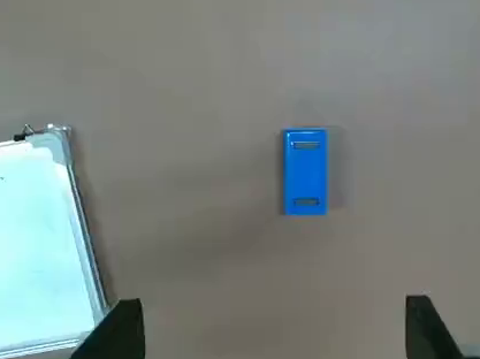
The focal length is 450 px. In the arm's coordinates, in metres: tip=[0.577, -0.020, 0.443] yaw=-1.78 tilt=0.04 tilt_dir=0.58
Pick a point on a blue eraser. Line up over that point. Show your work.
Blue eraser: pixel (305, 144)
Where the gripper would land: (305, 158)
Offset right in the image ≈ 0.000 m
Offset up in the image ≈ 0.017 m
Image right, in the arm's axes = (cos(yaw), sin(yaw)) = (cos(-1.78), sin(-1.78)) = (-0.208, -0.978)
Image up, in the arm's axes = (-sin(yaw), cos(yaw)) = (0.978, -0.208)
Move = offset right · image right + offset up · image up = 0.000 · (-0.208, -0.978) + 0.017 · (0.978, -0.208) = (0.017, -0.004) m
New position = tip + move = (0.577, -0.020) + (0.017, -0.004) = (0.594, -0.024) m
Length of the move = √(0.017² + (-0.004)²) = 0.017 m
Lined up before moving (within 0.02 m)? 0.017 < 0.02, so yes
